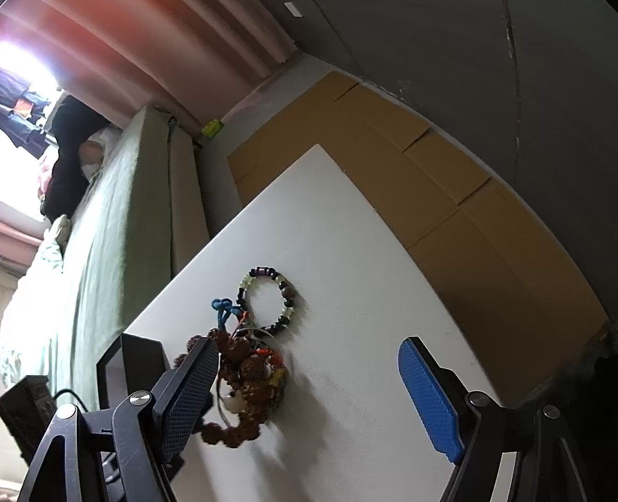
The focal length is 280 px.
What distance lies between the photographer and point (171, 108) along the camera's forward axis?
1269 millimetres

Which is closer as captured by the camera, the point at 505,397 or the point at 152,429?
the point at 152,429

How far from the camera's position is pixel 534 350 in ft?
1.284

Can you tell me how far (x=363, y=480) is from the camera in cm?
13.7

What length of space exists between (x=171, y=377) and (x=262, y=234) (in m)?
0.196

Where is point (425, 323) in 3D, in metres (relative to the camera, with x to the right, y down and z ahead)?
(0.072, 0.044, 0.159)

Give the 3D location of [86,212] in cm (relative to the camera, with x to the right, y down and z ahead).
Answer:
(-103.7, -19.9, 101.1)

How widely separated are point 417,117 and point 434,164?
203mm

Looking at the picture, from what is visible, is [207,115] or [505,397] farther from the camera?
[207,115]

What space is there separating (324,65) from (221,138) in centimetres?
66.2

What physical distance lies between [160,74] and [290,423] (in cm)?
154.7

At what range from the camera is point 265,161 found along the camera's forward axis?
1.069 m

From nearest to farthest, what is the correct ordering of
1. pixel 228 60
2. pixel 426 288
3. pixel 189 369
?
1. pixel 189 369
2. pixel 426 288
3. pixel 228 60

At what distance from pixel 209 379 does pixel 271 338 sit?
0.125 metres

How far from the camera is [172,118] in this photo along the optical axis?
1.293 meters

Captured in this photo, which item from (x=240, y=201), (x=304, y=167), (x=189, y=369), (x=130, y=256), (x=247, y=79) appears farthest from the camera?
(x=247, y=79)

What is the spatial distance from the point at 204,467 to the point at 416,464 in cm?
20.1

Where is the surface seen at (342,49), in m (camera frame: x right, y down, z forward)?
(0.126, -0.764, 0.863)

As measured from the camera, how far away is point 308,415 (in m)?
0.177

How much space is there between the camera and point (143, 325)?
34.2cm

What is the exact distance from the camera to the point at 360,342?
0.179 meters

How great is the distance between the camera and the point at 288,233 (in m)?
0.251

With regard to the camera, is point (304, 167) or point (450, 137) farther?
point (450, 137)
